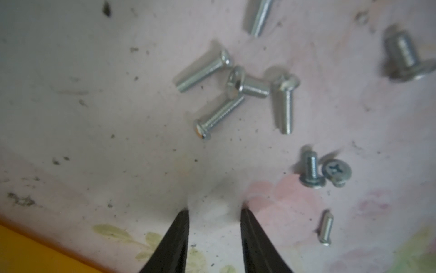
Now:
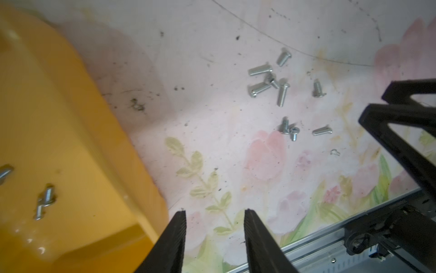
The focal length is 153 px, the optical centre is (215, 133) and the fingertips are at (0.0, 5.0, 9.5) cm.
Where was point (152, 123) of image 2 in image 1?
[59, 215]
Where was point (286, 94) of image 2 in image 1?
[295, 102]
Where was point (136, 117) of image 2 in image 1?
[34, 213]
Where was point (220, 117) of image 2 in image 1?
[161, 182]
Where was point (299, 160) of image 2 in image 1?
[360, 207]
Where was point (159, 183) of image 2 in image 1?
[121, 270]
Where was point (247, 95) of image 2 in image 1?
[194, 134]
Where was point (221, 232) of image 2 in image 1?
out of view
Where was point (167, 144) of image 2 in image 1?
[101, 233]
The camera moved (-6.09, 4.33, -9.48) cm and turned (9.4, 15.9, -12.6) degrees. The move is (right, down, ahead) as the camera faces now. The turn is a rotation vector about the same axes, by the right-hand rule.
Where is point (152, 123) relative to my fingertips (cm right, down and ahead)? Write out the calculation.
In image 1: (59, 215)
Lens distortion: small
With the camera's turn undone = (59, 215) rotated by (-9.4, -15.9, 12.6) degrees = (-135, 238)
Parallax in x = -135 - 152 = -287 px
Pixels from centre = -135 - 215 = -350 px
Depth = (focal length * move right - pixels from centre * move ahead) / parallax = (153 * (-6.09) - (-350) * (-9.48)) / (-287) = (-931.77 - 3318) / (-287) = -4249.77 / (-287) = 14.8 cm
Right of the camera = (x - centre x) * depth / focal length = (152 - 215) * 14.8 / 153 = -6.1 cm
Down from the camera = (y - centre y) * depth / focal length = (123 - 133) * 14.8 / 153 = -1.0 cm
Offset = (right, down, depth) - fingertips = (-6.1, -1.0, 14.8) - (0.0, 5.0, 9.5) = (-6.1, -6.0, 5.3) cm
Between the fingers? no
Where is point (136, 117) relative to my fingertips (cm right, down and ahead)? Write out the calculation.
In image 1: (34, 213)
Lens distortion: small
With the camera's turn undone = (34, 213) rotated by (-9.4, -15.9, 12.6) degrees = (-202, 231)
Parallax in x = -202 - 136 = -338 px
Pixels from centre = -202 - 215 = -417 px
Depth = (focal length * move right - pixels from centre * move ahead) / parallax = (153 * (-6.09) - (-417) * (-9.48)) / (-338) = (-931.77 - 3953.16) / (-338) = -4884.93 / (-338) = 14.5 cm
Right of the camera = (x - centre x) * depth / focal length = (136 - 215) * 14.5 / 153 = -7.5 cm
Down from the camera = (y - centre y) * depth / focal length = (117 - 133) * 14.5 / 153 = -1.5 cm
Offset = (right, down, depth) - fingertips = (-7.5, -1.5, 14.5) - (0.0, 5.0, 9.5) = (-7.5, -6.5, 5.0) cm
Between the fingers? no
